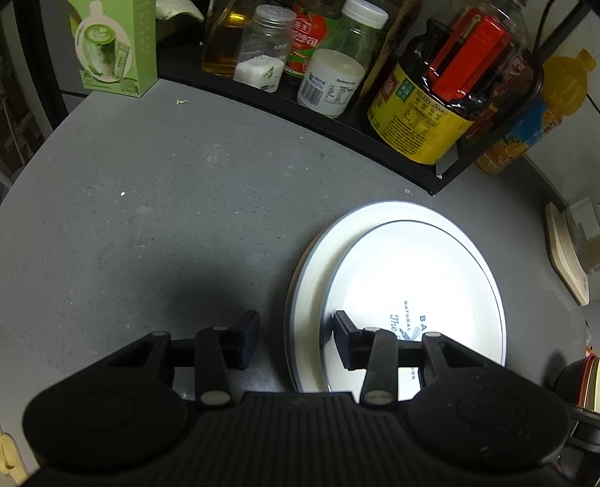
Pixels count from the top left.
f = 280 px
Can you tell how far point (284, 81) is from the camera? about 27.6 cm
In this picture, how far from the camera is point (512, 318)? about 26.5 cm
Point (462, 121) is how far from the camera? about 20.3 cm
